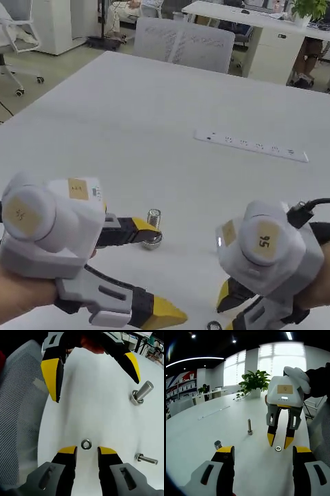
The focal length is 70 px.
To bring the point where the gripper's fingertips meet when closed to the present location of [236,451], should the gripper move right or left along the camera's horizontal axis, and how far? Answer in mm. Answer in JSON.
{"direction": "left", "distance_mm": 65}

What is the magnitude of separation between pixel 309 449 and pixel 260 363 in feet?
10.258

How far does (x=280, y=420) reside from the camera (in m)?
0.349

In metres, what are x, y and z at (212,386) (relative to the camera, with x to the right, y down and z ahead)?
(-2.909, -2.120, 5.025)

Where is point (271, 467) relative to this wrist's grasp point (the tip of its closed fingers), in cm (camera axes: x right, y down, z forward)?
(2.4, 6.9, 2.3)

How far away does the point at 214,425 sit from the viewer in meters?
0.338

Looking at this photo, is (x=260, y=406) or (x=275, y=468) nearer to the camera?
(x=275, y=468)

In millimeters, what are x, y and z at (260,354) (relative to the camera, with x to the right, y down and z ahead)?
(362, -2458, 2210)

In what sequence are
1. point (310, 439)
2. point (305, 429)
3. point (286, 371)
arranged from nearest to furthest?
point (286, 371), point (310, 439), point (305, 429)

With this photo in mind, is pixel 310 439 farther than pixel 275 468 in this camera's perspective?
Yes

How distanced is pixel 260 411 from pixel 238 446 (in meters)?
0.299

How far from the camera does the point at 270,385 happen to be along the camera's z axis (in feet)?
0.394

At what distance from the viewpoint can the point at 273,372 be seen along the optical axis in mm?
2213

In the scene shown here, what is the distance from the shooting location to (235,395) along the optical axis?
113.3 cm

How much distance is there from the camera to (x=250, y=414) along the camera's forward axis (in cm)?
43.3

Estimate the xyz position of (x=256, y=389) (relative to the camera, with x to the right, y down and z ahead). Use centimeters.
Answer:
(9.7, -29.3, 83.1)

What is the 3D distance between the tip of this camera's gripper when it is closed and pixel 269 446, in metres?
0.104

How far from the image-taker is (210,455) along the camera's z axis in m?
0.176

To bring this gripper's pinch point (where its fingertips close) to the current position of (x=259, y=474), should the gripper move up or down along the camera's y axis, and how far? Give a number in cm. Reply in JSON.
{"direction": "down", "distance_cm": 7.7}

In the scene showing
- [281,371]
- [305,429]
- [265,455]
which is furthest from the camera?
[281,371]

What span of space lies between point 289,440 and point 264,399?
698 mm

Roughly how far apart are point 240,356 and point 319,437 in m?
4.068

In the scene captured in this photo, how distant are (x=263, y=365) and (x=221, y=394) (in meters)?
2.226

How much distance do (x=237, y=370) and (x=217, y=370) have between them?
2.173 metres

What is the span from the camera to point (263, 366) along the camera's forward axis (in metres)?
2.354

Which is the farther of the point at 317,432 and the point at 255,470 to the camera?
the point at 317,432

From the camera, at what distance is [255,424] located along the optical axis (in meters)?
0.326
